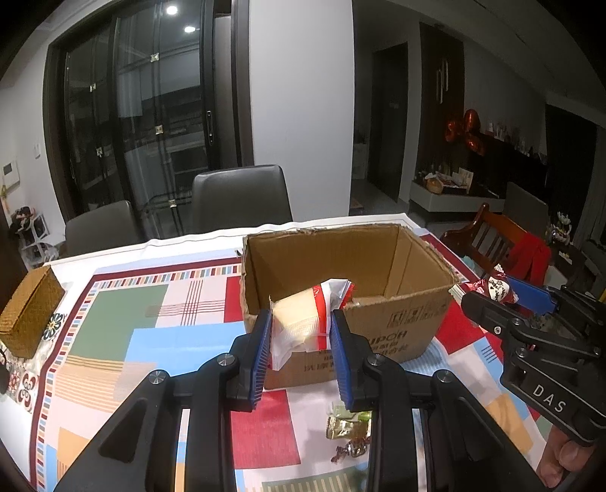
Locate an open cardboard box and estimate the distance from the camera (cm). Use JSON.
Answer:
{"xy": [378, 317], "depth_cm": 20.3}

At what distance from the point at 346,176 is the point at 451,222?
5.287 feet

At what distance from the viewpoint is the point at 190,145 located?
117.4cm

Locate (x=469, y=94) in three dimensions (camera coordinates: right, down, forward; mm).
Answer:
(1960, -1892, 1652)

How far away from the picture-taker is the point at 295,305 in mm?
116

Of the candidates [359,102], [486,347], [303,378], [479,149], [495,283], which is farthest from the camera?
[359,102]

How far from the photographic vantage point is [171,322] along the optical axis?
0.353 metres

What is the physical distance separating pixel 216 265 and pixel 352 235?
1.037 ft

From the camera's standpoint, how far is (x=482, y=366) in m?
0.255

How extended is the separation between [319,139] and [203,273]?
106.4cm

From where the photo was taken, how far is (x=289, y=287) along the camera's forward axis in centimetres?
34.9

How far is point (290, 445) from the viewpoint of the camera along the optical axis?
0.663 ft

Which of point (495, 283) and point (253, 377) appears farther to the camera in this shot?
point (495, 283)

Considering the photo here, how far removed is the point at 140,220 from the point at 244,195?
105.8 cm

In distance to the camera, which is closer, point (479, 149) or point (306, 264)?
point (306, 264)

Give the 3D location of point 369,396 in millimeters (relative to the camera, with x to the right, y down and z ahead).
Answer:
(22, 44, 62)

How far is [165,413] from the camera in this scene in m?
0.050

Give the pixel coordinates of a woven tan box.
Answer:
[28, 310]

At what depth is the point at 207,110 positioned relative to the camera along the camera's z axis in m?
1.060
